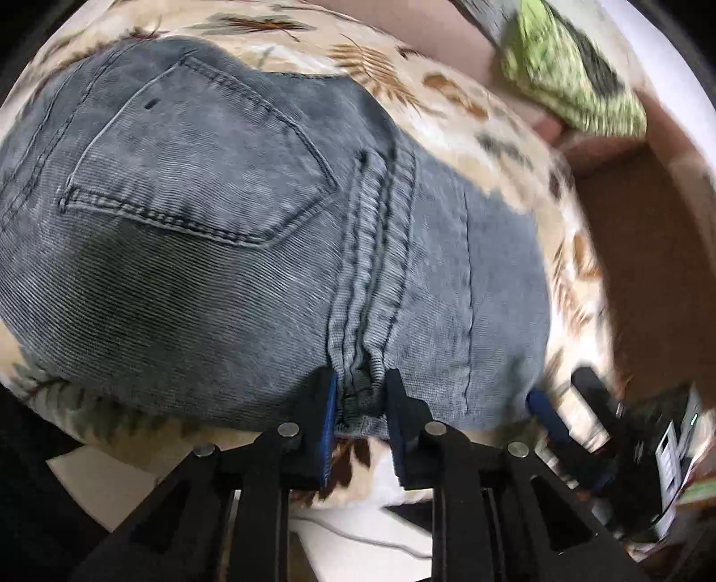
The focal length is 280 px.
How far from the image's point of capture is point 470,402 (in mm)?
142

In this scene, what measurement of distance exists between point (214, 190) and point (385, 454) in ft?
0.509

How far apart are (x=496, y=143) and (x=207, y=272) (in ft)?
1.312

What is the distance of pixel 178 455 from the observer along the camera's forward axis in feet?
0.305

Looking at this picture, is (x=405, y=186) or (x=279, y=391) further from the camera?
(x=405, y=186)

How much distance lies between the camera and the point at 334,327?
0.117 metres

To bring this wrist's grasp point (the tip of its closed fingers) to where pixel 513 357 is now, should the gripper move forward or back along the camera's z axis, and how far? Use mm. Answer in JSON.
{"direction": "forward", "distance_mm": 37}

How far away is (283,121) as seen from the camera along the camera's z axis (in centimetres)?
13.3

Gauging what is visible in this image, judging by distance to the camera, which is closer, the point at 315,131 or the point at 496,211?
the point at 315,131

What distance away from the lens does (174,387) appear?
79mm

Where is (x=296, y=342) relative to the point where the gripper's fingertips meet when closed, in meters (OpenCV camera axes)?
(-0.024, -0.021, -0.023)

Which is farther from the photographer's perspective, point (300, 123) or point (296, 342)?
point (300, 123)

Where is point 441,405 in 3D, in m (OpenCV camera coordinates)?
(0.044, 0.050, 0.130)

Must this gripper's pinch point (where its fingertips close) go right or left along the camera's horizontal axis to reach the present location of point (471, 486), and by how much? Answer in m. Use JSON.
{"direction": "right", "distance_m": 0.028}

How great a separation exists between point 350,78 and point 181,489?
10.49 inches

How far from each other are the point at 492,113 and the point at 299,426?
21.61 inches

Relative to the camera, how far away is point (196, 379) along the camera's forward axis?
0.276 feet

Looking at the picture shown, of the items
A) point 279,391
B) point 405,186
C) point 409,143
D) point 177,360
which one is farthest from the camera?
point 409,143

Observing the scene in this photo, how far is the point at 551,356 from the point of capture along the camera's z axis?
0.743ft

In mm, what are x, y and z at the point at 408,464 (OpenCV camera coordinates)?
(15, 44, 67)

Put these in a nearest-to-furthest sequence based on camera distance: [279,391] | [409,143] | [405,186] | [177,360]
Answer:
[177,360] → [279,391] → [405,186] → [409,143]

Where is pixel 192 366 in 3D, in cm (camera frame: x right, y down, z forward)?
(-5.8, 2.1, 8.4)

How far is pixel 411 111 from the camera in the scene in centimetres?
22.5

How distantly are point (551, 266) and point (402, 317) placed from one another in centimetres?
24.4

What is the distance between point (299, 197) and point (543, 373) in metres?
0.255

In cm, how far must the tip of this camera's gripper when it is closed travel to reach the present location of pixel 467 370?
6.3

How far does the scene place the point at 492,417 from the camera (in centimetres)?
15.5
